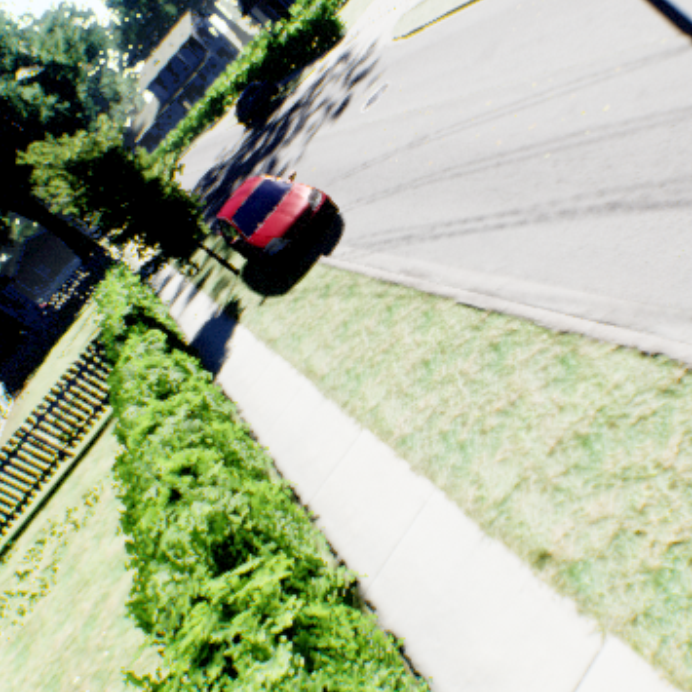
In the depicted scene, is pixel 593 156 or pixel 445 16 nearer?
pixel 593 156

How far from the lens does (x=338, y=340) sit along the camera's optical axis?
966 centimetres

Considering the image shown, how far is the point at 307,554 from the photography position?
629cm

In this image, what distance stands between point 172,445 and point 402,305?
356 centimetres

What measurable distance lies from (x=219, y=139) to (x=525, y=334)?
4737 cm

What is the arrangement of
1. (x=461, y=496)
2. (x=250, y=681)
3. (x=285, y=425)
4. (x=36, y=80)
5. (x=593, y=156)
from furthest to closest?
(x=36, y=80)
(x=285, y=425)
(x=593, y=156)
(x=461, y=496)
(x=250, y=681)

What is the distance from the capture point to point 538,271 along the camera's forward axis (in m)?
6.94

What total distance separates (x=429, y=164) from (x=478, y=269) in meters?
4.28

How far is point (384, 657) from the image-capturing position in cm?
481

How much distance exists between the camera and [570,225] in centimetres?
699

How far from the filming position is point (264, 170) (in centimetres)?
2471

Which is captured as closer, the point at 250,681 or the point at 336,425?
the point at 250,681

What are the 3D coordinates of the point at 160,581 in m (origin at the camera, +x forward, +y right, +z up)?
(5.03, -1.37, -1.76)

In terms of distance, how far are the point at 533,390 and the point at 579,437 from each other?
2.67 ft

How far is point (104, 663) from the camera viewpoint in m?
9.38

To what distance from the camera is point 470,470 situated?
5775 millimetres

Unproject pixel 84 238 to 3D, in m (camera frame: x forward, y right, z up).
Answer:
(59.90, -24.09, 10.26)

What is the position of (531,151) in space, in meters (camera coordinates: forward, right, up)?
(8.77, 2.74, 2.88)

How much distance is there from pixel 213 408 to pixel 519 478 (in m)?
5.82

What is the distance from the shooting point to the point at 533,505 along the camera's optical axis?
197 inches

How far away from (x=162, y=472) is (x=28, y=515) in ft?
44.4

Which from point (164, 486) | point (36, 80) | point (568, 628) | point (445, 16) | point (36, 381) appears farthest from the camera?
point (36, 80)

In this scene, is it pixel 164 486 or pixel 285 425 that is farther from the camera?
pixel 285 425
